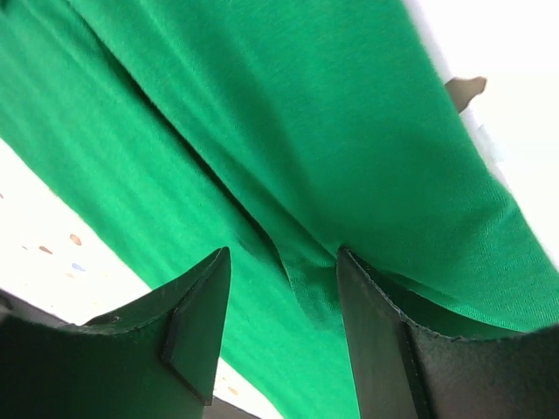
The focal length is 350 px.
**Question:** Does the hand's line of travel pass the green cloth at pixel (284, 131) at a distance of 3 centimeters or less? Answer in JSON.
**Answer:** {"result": false}

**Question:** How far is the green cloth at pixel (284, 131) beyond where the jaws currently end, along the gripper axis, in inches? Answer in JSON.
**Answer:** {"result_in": 0.7}

